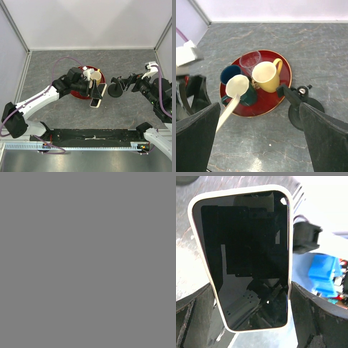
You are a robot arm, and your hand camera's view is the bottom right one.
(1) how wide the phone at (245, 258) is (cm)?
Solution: Close to 7.3 centimetres.
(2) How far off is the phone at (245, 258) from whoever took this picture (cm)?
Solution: The depth is 11.8 centimetres.
